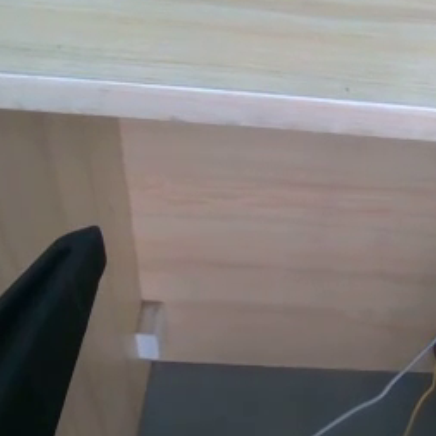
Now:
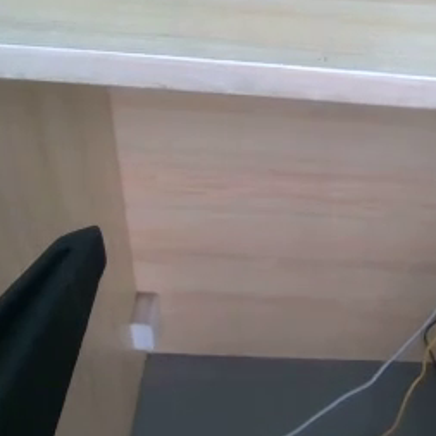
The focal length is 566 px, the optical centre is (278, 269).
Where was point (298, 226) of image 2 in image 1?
[308, 237]
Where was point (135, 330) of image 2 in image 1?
[140, 339]
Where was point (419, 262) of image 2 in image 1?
[431, 274]
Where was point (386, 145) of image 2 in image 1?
[400, 156]
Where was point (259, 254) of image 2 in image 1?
[267, 264]
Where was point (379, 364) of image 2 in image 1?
[391, 376]
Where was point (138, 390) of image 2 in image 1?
[143, 399]
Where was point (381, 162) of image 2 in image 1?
[394, 174]
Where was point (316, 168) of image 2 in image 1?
[327, 178]
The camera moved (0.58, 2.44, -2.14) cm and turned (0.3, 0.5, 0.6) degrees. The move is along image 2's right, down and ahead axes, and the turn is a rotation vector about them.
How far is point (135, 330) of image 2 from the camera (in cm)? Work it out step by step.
Match in image 1: (140, 339)
Lens distortion: small
Without the rotation = (140, 339) rotated by (-0.3, -0.5, -0.6) degrees = (135, 344)
Disparity in y = 344 − 330 = 14 px
Pixels from centre = 344 − 269 = 75 px
Depth = (focal length × move down − pixels from centre × move ahead) ÷ disparity = (566 × 2.44 − 75 × (-2.14)) ÷ 14 = (1381.04 − (-160.5)) ÷ 14 = 1541.54 ÷ 14 = 110.1 cm
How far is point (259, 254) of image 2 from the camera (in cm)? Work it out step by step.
Match in image 1: (267, 264)
Lens distortion: small
Without the rotation = (267, 264) rotated by (-0.3, -0.5, -0.6) degrees = (262, 267)
Disparity in y = 267 − 254 = 13 px
Pixels from centre = 267 − 269 = -2 px
Depth = (focal length × move down − pixels from centre × move ahead) ÷ disparity = (566 × 2.44 − (-2) × (-2.14)) ÷ 13 = (1381.04 − 4.28) ÷ 13 = 1376.76 ÷ 13 = 105.9 cm
